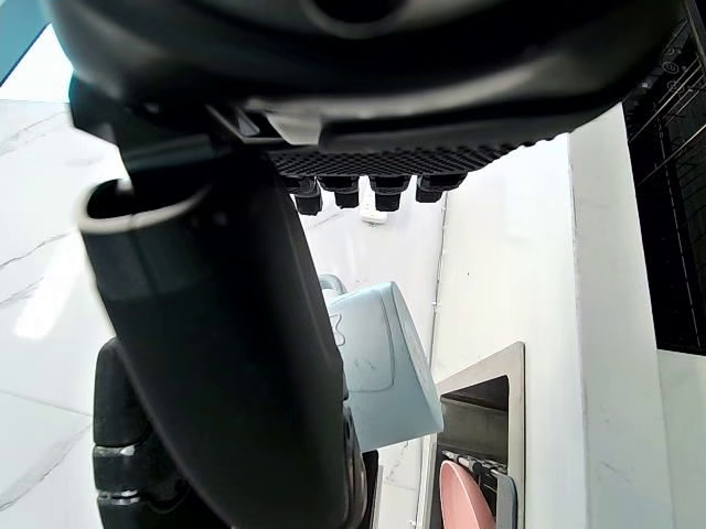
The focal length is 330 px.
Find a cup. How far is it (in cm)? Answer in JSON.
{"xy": [381, 364], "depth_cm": 16.2}
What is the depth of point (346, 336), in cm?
16.4
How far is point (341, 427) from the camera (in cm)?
7.2
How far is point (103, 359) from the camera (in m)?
0.126
